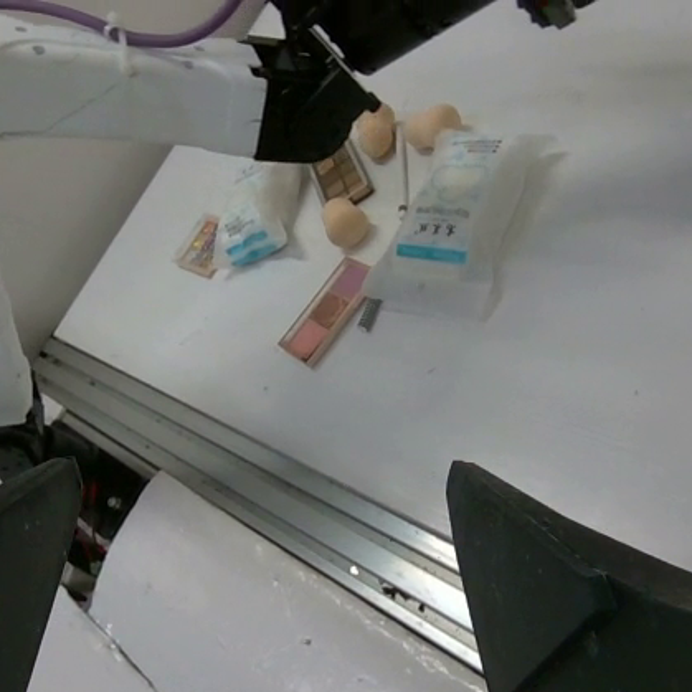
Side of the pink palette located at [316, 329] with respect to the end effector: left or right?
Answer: To line up with the pink palette located at [316, 329], the gripper must shift right.
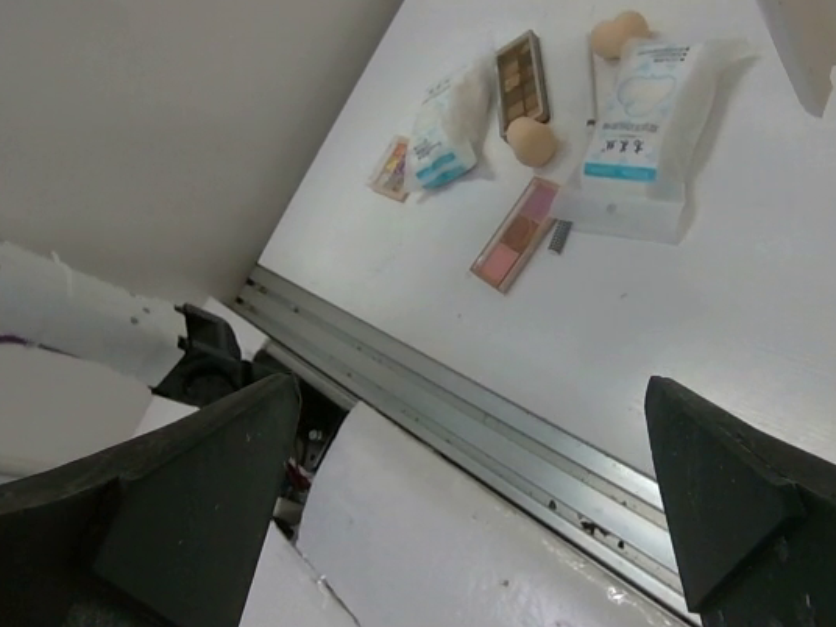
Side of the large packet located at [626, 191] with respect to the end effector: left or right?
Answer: To line up with the large packet located at [626, 191], the gripper must shift right.
